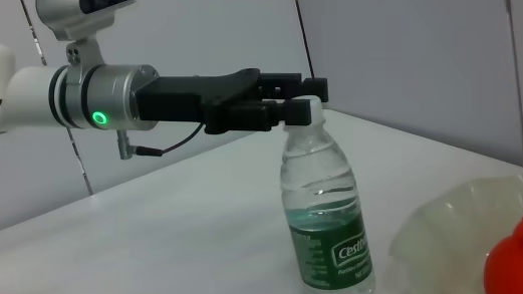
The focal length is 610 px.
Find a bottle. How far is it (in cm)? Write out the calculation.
Location: (321, 203)
Edge pixels: (286, 215), (359, 200)
Size in the image = sqrt((359 - 286)^2 + (215 - 200)^2) = 75 px
Real size ≈ 5.8 cm
Depth = focal length * real size / size in the image = 610 * 5.8 / 75 = 47.2 cm
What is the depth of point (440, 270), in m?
0.487
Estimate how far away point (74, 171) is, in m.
0.897
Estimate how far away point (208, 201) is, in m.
0.779
